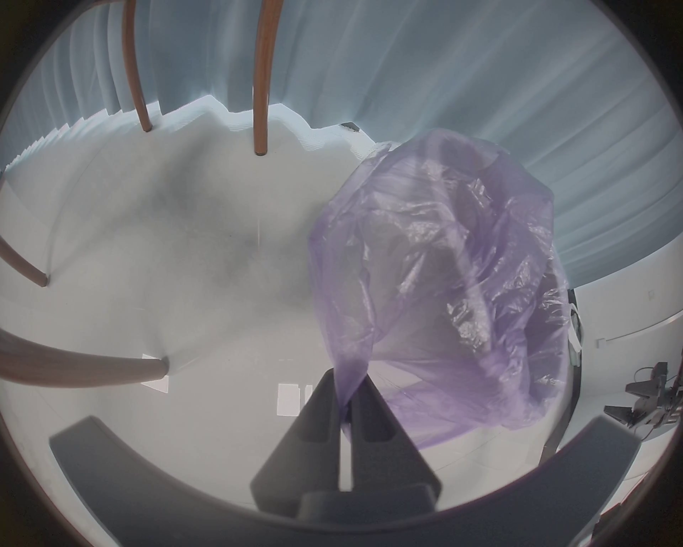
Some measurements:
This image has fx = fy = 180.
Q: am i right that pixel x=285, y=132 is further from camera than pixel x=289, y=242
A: yes
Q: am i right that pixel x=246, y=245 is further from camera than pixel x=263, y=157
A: no
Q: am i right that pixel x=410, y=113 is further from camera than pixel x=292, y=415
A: yes
